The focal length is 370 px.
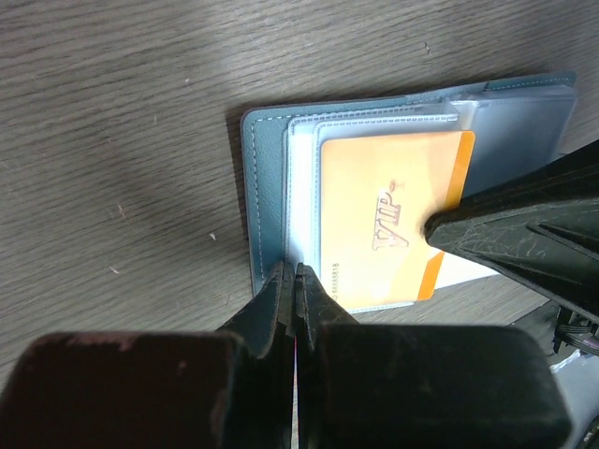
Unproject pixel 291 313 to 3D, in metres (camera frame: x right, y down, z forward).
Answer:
(-0.002, 0.022, 0.093)

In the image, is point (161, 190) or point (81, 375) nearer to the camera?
point (81, 375)

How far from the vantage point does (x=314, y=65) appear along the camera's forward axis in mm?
120

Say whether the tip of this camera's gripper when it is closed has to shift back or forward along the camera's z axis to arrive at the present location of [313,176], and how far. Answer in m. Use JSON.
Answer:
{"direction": "back", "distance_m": 0.023}

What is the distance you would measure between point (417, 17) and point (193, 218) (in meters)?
0.105

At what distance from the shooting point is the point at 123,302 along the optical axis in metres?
0.130

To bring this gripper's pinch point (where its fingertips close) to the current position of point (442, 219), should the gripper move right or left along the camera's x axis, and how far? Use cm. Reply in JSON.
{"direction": "right", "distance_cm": 5.8}

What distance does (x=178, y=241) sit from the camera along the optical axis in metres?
0.129

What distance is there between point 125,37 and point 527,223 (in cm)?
14.1

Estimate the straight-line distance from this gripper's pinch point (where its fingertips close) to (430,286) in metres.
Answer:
0.066

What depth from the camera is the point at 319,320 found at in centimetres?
8.5

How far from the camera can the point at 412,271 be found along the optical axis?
160 millimetres

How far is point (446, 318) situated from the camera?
233mm

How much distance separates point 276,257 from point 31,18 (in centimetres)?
10.0

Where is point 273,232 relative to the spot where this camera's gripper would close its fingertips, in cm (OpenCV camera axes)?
(-0.7, -1.6, -1.3)

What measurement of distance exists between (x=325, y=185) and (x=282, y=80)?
37 millimetres

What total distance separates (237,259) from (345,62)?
0.267ft

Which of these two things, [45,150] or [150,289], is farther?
[150,289]

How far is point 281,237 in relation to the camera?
0.453 feet

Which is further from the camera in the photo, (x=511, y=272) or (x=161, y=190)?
(x=511, y=272)

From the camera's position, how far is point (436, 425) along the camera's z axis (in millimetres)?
29

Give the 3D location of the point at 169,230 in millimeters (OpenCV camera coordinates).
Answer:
(-44, 1, 125)

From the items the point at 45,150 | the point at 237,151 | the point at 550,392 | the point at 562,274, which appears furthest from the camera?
the point at 562,274

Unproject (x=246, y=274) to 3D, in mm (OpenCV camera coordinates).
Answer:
(-22, 19, 148)

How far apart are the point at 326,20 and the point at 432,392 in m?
0.115

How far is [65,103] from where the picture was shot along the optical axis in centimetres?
9.6

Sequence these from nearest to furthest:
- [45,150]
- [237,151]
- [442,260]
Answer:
[45,150] → [237,151] → [442,260]
